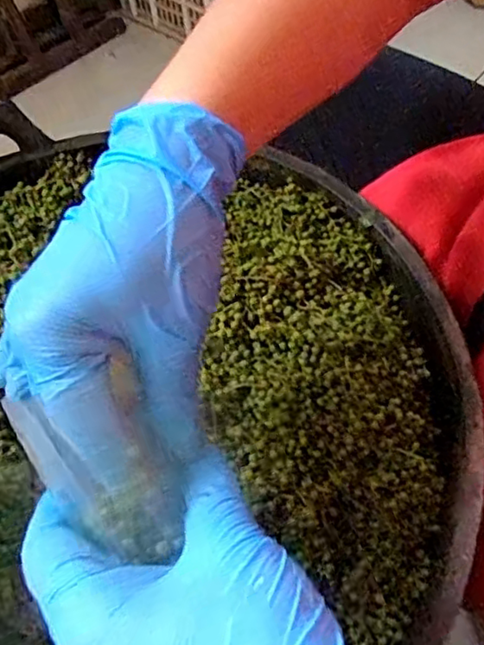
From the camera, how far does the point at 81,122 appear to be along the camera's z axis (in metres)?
1.206

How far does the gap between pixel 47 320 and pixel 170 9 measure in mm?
1138

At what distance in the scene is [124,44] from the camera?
3.883 feet

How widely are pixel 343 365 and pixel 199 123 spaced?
203 mm

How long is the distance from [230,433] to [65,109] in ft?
3.267

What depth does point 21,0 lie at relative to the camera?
44.51 inches

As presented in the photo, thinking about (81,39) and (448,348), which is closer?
(448,348)

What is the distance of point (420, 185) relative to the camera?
0.414 m

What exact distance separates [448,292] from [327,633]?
0.272 meters

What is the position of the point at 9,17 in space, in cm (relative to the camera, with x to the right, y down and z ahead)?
(-44.1, -58.8, 113.6)

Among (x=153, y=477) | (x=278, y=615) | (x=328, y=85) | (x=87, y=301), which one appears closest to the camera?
(x=278, y=615)

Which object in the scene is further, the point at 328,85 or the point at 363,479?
the point at 363,479

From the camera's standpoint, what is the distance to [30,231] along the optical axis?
0.455 meters

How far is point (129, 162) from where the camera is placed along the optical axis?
0.231 metres

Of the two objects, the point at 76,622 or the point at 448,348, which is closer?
the point at 76,622

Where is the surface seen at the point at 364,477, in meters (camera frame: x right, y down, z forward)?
(0.076, 0.093, 0.369)

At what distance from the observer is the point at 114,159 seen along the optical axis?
237 mm

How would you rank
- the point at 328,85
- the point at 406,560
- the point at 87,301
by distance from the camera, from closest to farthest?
the point at 87,301 → the point at 328,85 → the point at 406,560

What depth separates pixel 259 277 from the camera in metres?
0.400

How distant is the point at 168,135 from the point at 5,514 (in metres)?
0.251

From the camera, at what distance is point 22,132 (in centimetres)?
47.2

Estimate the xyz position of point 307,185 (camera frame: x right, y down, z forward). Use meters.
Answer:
(0.052, -0.110, 0.457)

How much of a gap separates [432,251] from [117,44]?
100.9 cm
